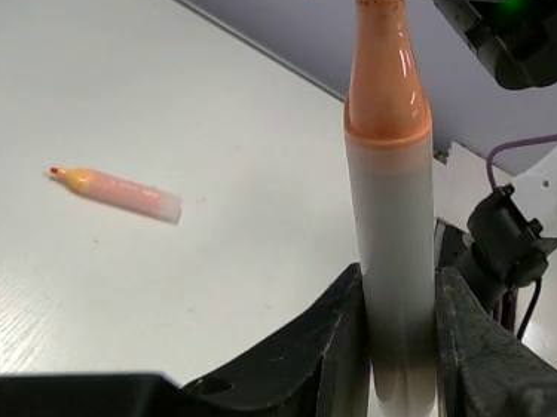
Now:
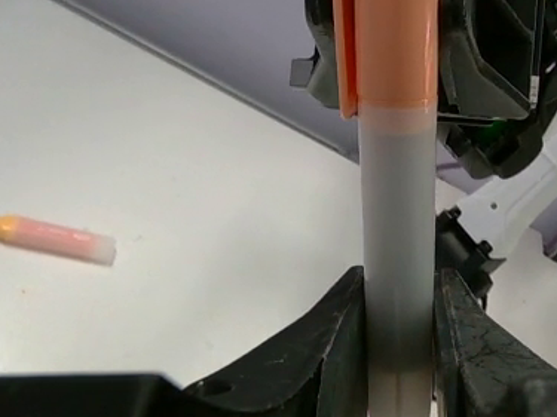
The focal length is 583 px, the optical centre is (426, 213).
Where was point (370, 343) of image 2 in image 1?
on the gripper
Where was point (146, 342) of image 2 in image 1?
[208, 299]
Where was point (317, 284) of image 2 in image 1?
hidden
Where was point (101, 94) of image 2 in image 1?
[171, 61]
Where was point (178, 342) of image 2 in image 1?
[239, 302]
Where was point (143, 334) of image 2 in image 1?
[205, 292]
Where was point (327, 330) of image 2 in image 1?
on the gripper
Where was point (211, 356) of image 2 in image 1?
[269, 319]
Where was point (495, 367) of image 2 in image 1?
on the gripper
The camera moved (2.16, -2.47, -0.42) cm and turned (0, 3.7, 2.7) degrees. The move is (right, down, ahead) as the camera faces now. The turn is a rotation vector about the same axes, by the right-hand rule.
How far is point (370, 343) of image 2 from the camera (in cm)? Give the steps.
Match in image 1: it moves with the camera, so can't triangulate
Estimated depth ≈ 9.3 cm
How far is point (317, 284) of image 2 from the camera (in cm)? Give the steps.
Match in image 1: hidden, so can't triangulate
Estimated depth ≈ 62.1 cm
